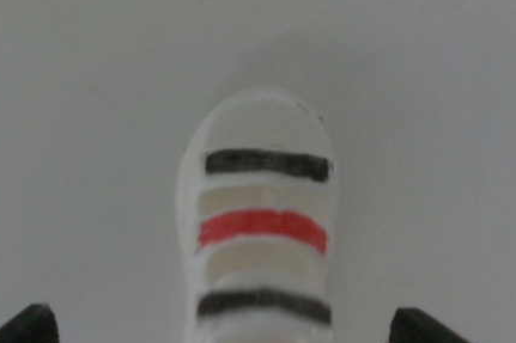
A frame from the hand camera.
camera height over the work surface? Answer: 20.9 cm
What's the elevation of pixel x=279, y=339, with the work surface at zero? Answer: 4.3 cm
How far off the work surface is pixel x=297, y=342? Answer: 4.3 cm
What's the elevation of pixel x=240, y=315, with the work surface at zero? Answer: 4.7 cm
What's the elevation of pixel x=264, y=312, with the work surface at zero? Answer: 4.8 cm
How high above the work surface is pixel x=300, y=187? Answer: 4.0 cm
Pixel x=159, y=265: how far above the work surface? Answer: 0.0 cm
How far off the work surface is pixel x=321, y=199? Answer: 3.5 cm
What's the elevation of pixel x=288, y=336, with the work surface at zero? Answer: 4.4 cm
